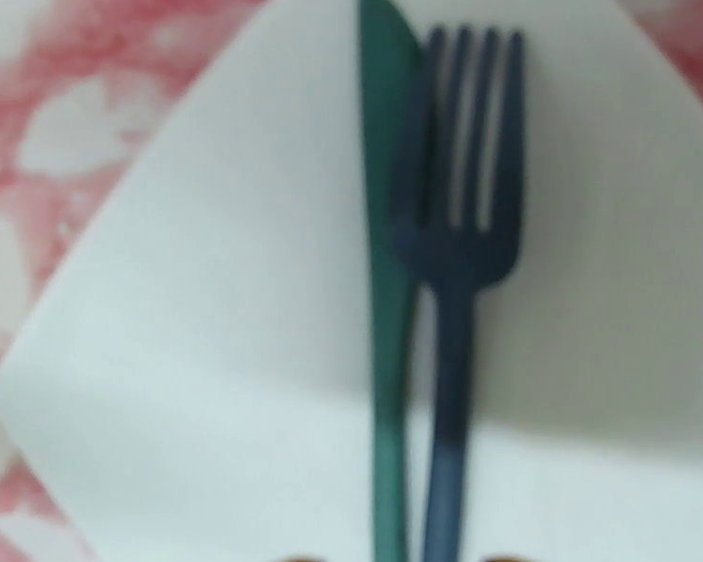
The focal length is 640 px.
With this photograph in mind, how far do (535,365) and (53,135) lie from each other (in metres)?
0.128

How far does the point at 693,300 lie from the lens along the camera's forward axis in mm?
105

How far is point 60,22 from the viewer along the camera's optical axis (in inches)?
5.45

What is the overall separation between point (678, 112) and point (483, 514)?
91 mm

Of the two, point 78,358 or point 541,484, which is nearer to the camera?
point 541,484

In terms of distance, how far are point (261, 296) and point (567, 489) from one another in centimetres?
7.6

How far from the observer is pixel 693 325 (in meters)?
0.106

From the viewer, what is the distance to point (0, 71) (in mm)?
149

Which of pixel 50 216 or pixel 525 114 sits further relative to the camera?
pixel 50 216

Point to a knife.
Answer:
[378, 200]

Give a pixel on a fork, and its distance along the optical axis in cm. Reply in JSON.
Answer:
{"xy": [452, 221], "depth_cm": 10.4}

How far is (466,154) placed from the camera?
0.102 meters

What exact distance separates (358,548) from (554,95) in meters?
0.109

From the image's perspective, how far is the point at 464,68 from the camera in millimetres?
105

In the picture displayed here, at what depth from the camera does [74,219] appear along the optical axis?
0.488ft

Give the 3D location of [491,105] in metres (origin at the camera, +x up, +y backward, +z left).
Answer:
(0.030, -0.103, -0.023)

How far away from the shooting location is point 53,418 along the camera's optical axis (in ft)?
0.550

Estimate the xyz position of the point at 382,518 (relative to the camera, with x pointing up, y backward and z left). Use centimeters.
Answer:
(-5.3, -13.5, -0.6)

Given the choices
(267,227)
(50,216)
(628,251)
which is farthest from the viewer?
(50,216)
